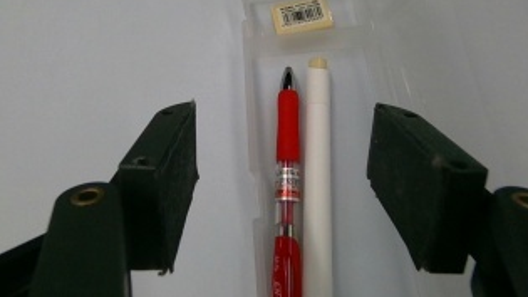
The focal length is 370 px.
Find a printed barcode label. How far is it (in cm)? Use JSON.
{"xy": [304, 14], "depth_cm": 21.0}
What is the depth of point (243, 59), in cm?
21.7
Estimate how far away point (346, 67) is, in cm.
20.7
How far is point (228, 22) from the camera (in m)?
0.23
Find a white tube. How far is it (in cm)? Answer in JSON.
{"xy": [317, 183], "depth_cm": 17.5}
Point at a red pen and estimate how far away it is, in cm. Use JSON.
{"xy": [289, 195], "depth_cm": 16.9}
